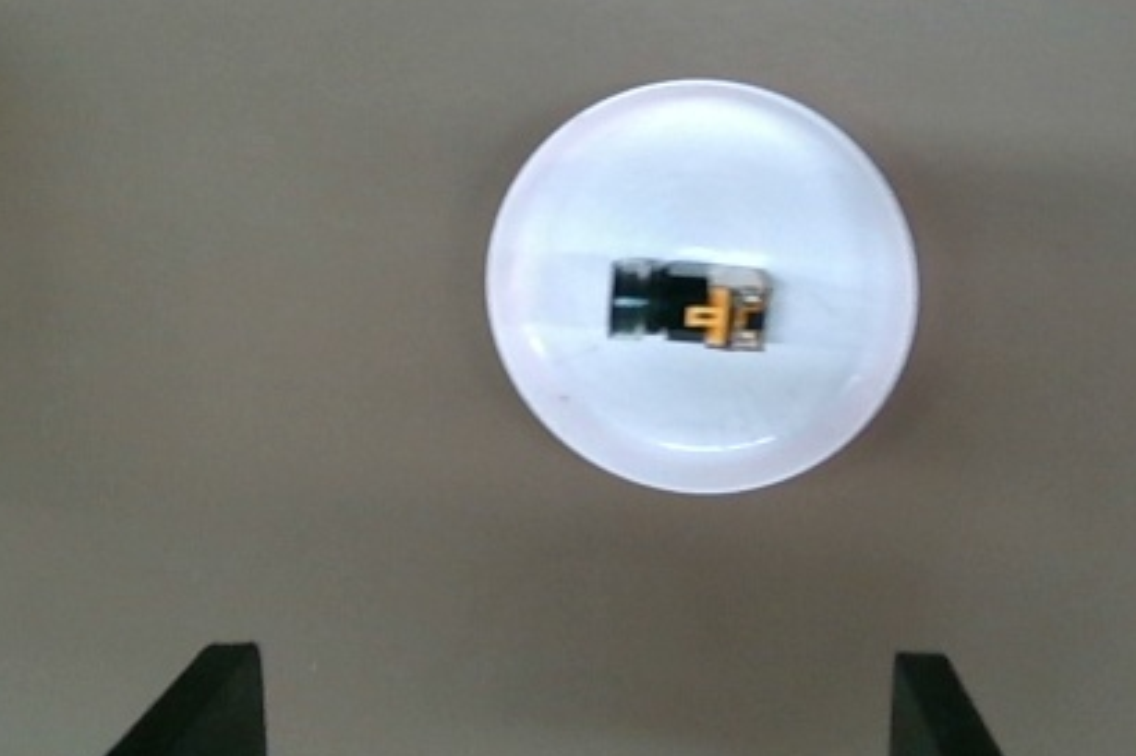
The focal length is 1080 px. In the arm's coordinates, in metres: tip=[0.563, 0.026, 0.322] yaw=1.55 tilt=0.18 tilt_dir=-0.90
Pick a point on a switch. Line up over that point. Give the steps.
Switch: pixel (691, 300)
Spot straight below the gripper: (728, 259)
Offset right in the image ≈ -0.014 m
Offset up in the image ≈ -0.012 m
Image right, in the arm's axes = (cos(yaw), sin(yaw)) = (cos(1.55), sin(1.55)) = (0.021, 1.000)
Image up, in the arm's axes = (-sin(yaw), cos(yaw)) = (-1.000, 0.021)
Move = offset right * image right + offset up * image up = -0.014 * (0.021, 1.000) + (-0.012) * (-1.000, 0.021) = (0.012, -0.014) m
Goal = tip + move = (0.563, 0.026) + (0.012, -0.014) = (0.575, 0.012) m
Length of the move = sqrt(0.012^2 + (-0.014)^2) = 0.018 m
Lined up already (within 0.02 m)? 0.018 < 0.02, so yes
